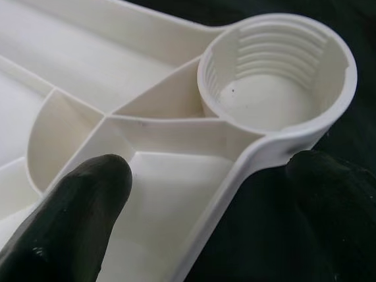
(1) How far away from the viewer does pixel x=33, y=14 sit?
1) 7.5 inches
2) 4.2 inches
3) 1.3 inches
4) 2.4 inches
Solution: 1
(2) How far away from the viewer does the empty threaded socket at pixel x=273, y=75 sit?
1) 7.5 inches
2) 10.6 inches
3) 5.4 inches
Solution: 3
(3) How far away from the viewer does pixel x=325, y=207 sit?
1) 2.9 inches
2) 4.8 inches
Solution: 1
(4) How far away from the viewer does pixel x=29, y=33 sit?
1) 15.1 inches
2) 1.6 inches
3) 3.4 inches
4) 7.2 inches
Solution: 4
(5) How far away from the viewer does pixel x=222, y=153 sit?
1) 4.5 inches
2) 2.6 inches
Solution: 1
(6) How far away from the viewer does pixel x=335, y=163 sit?
1) 3.2 inches
2) 1.0 inches
3) 1.8 inches
Solution: 1
(7) how far between the empty threaded socket at pixel x=273, y=75 and pixel x=325, y=207
1) 14.3 inches
2) 6.7 inches
3) 3.2 inches
Solution: 3
(8) How far off is pixel x=105, y=141 from whoever took this picture?
1) 4.6 inches
2) 8.2 inches
Solution: 1
